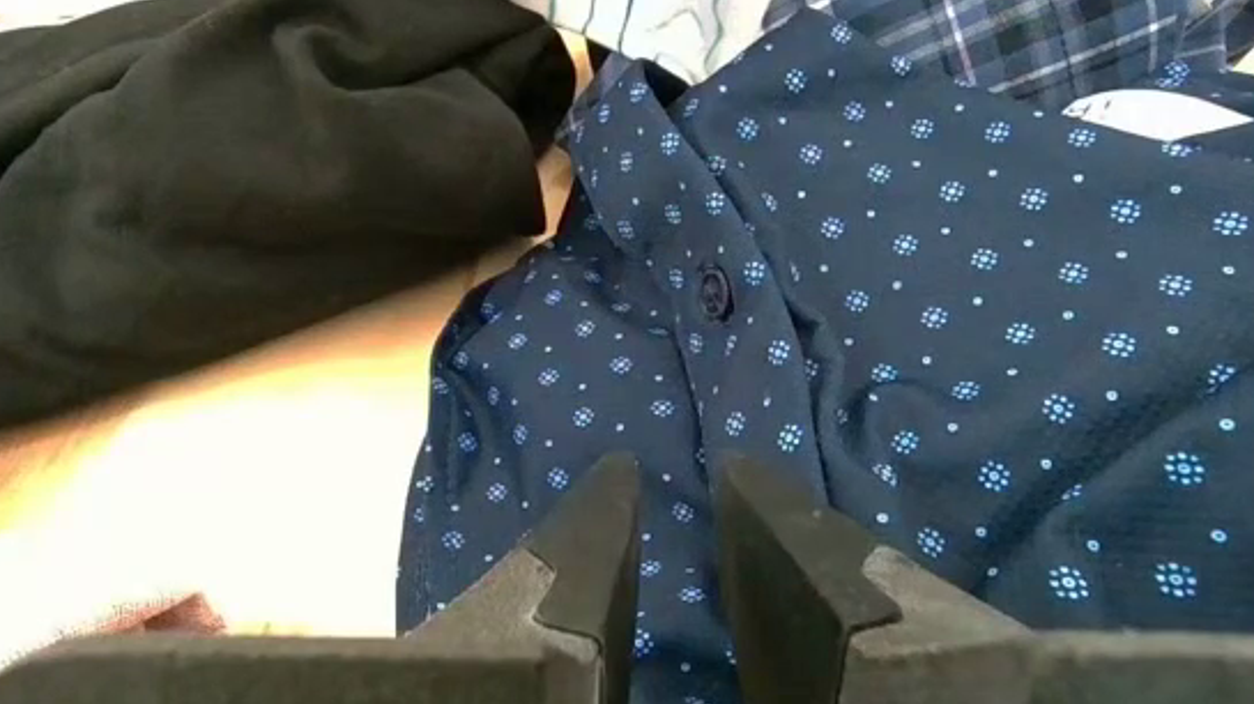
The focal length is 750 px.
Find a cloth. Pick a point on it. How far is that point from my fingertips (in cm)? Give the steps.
Where the fingertips would meet: at (668, 483), depth ≈ 10.9 cm
Cloth: at (162, 173), depth ≈ 18.6 cm
Forward = object depth − fingertip depth = 18.6 − 10.9 = 7.7 cm
Right of the fingertips ≈ -12.0 cm
Down from the fingertips ≈ -6.4 cm
Straight-line distance = √(forward² + right² + down²) = √(7.7² + (-12.0)² + (-6.4)²) = 15.6 cm
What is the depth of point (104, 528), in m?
0.191
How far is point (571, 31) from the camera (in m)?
0.260
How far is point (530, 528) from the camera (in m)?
0.160
